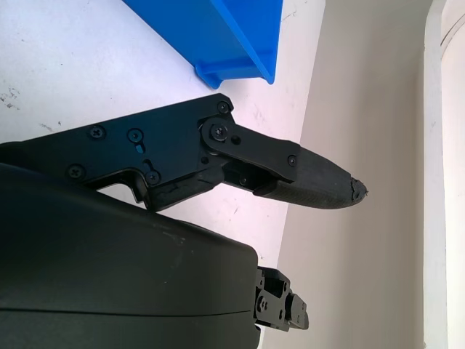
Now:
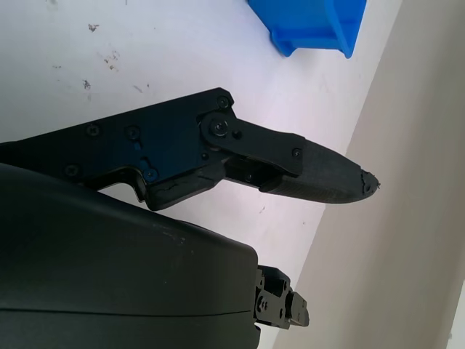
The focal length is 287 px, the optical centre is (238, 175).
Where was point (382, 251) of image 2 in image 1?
[343, 268]
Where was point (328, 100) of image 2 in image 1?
[265, 128]
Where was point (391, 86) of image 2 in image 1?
[323, 112]
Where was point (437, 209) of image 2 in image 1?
[383, 217]
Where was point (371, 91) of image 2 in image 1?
[306, 118]
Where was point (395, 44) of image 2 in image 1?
[319, 75]
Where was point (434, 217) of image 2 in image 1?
[382, 225]
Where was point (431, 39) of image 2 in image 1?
[347, 68]
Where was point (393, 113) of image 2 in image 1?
[328, 135]
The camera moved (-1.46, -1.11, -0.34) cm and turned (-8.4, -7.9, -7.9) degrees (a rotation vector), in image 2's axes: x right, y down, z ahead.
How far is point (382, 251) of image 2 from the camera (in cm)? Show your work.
In image 1: (343, 268)
Lens distortion: small
Without the rotation = (343, 268) rotated by (8.4, 7.9, 7.9) degrees = (374, 244)
Disparity in x = 374 - 382 = -8 px, too small to triangulate
Depth by eye ≈ 37.7 cm
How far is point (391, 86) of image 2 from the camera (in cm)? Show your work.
In image 1: (323, 112)
Lens distortion: small
Without the rotation = (323, 112) rotated by (8.4, 7.9, 7.9) degrees = (385, 78)
Disparity in y = 78 - 86 = -8 px, too small to triangulate
Depth by eye ≈ 43.3 cm
